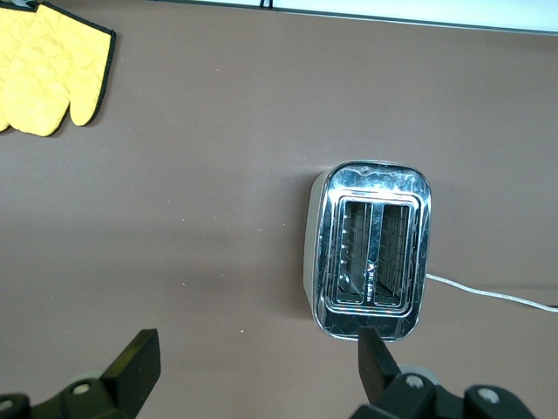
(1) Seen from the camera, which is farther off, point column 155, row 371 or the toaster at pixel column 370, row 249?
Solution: the toaster at pixel column 370, row 249
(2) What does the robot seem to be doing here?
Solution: Possibly approaching the toaster; the exact task is unclear
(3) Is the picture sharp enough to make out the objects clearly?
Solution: Yes, it's mostly sharp
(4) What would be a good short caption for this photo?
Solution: Toaster and yellow oven mitt below a gripper
